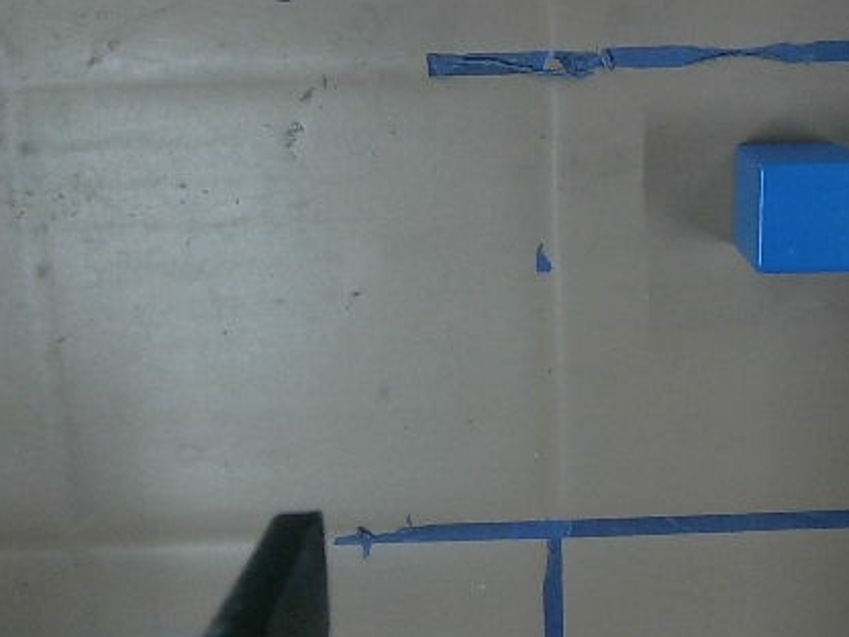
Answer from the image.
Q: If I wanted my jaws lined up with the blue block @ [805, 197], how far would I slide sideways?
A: 0.100 m right, more or less.
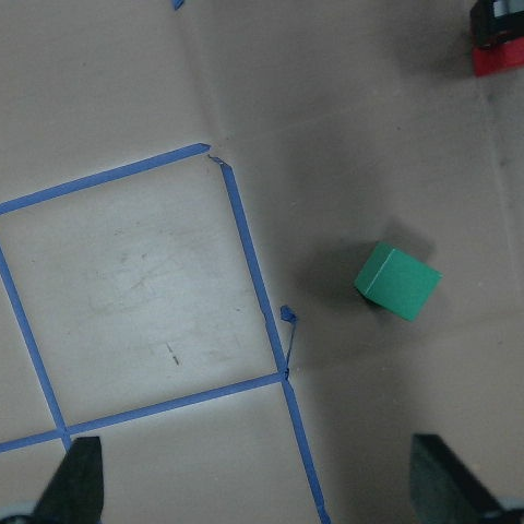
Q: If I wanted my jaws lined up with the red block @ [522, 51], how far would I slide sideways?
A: 0.223 m right, more or less.
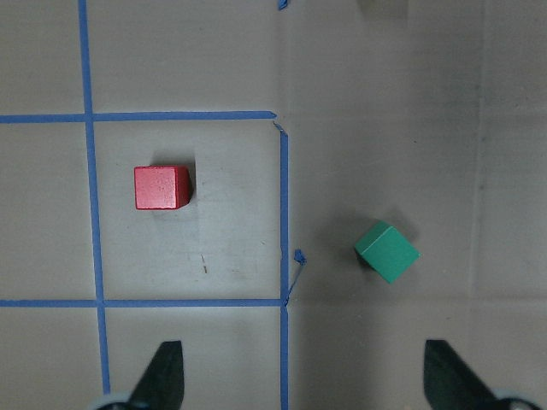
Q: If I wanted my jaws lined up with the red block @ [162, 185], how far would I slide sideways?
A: 0.141 m left, more or less.
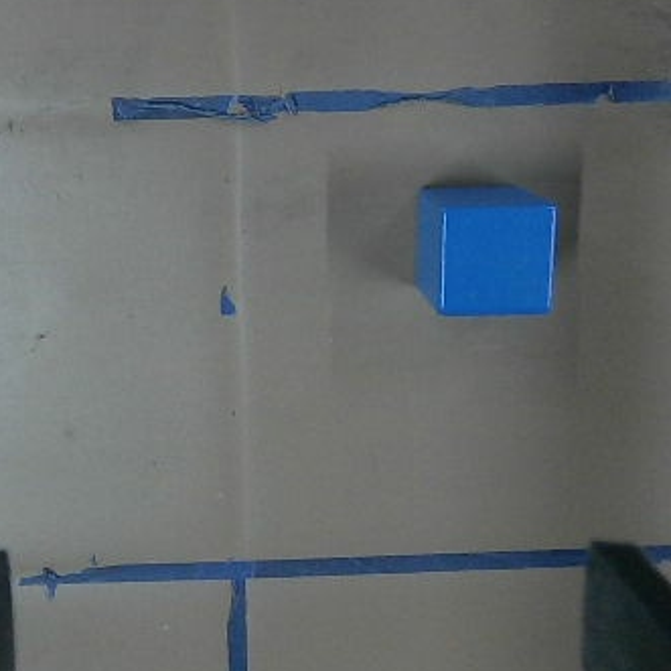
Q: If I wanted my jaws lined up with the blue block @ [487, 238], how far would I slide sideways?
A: 0.100 m right, more or less.
